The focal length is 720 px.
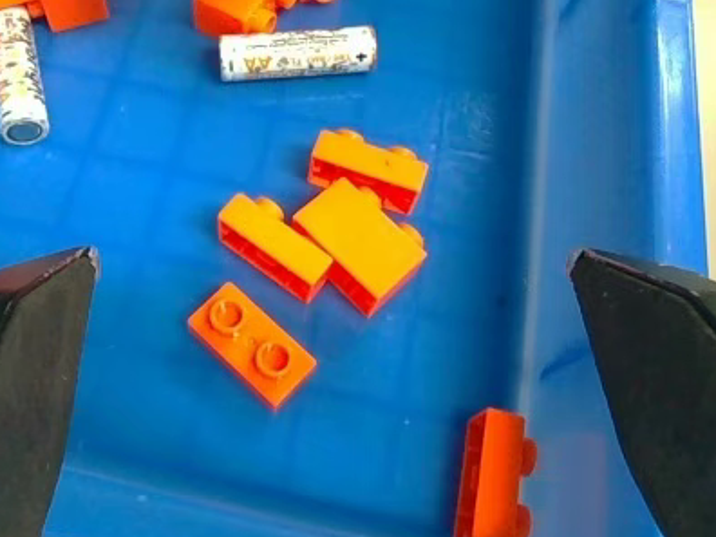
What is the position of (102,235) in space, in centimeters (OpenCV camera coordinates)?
(-6.7, -0.9, 18.0)

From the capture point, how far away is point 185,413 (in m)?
0.167

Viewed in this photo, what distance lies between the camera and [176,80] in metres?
0.203

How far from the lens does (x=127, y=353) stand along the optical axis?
0.170 meters

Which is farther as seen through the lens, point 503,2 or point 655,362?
point 503,2

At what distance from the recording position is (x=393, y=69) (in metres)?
0.216

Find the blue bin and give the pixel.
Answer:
(593, 73)

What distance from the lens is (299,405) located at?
171 millimetres

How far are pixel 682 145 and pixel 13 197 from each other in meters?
0.160

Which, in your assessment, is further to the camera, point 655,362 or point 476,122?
point 476,122

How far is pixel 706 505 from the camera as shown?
3.04 inches

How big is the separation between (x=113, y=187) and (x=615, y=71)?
0.129 metres

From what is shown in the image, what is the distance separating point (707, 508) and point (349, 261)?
107mm

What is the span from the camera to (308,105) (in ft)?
0.677

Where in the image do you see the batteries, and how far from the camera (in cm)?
(299,55), 20.1 cm

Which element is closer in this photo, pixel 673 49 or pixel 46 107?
pixel 673 49

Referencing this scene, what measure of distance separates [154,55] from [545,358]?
0.138 m

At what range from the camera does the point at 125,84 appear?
0.654 ft

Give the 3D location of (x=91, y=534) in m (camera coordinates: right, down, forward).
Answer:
(-0.040, 0.040, 0.106)
